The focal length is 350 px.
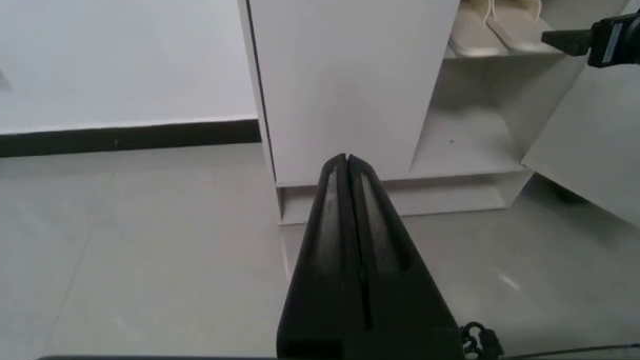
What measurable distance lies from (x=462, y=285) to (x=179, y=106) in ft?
2.05

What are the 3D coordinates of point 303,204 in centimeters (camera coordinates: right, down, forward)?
(-3.3, 4.7, 65.0)

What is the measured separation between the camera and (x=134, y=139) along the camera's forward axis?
0.70 meters

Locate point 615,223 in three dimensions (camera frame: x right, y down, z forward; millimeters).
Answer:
(585, 87, 669)

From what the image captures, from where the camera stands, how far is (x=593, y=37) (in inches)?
11.55

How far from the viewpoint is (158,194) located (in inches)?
26.51

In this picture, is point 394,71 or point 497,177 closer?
point 394,71

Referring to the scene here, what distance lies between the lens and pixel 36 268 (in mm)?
585

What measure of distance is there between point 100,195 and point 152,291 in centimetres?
24.2

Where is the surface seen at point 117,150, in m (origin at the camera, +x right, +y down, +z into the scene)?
(-0.431, -0.064, 0.715)

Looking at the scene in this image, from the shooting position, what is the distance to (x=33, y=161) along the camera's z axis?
711 mm

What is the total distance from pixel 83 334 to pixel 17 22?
19.97 inches

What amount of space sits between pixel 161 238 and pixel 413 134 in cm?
47.7

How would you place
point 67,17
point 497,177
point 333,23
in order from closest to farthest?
point 333,23 → point 67,17 → point 497,177

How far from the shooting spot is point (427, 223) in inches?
25.92

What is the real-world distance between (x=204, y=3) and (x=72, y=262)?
0.50 metres

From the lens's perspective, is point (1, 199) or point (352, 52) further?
point (1, 199)

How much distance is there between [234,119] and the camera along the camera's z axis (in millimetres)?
705

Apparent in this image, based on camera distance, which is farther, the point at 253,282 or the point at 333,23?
the point at 253,282

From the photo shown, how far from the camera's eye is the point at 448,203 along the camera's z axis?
681mm

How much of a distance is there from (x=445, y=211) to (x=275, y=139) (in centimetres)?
38.8

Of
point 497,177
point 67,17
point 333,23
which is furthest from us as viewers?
point 497,177

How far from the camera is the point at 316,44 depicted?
368 mm
